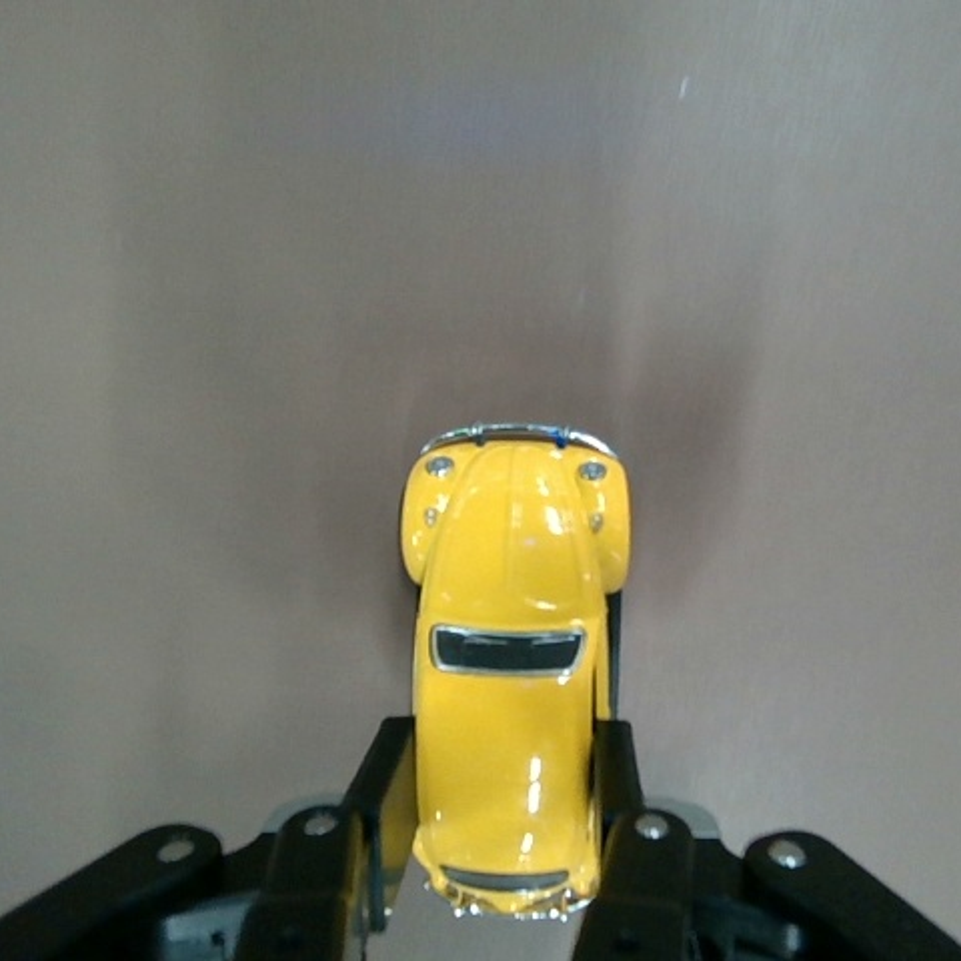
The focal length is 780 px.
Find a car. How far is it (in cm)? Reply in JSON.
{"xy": [511, 683], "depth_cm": 14.3}
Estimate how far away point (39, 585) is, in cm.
17.9
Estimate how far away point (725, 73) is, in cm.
15.7
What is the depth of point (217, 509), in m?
0.175
